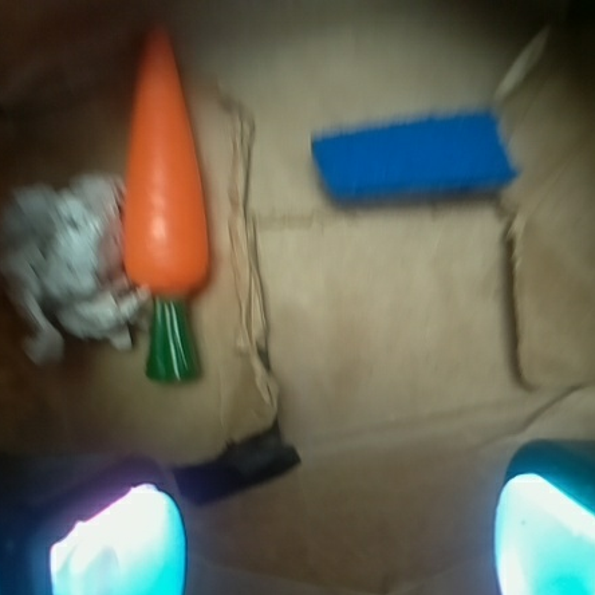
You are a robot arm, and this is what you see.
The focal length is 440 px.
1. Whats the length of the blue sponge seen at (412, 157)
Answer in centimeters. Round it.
7 centimeters
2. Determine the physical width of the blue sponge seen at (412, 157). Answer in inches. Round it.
1 inch
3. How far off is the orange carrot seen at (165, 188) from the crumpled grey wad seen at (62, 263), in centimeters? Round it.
4 centimeters
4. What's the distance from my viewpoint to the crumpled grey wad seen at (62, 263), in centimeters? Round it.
14 centimeters
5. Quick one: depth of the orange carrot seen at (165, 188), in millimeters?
150 millimeters
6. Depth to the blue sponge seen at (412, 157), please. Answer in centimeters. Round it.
16 centimeters
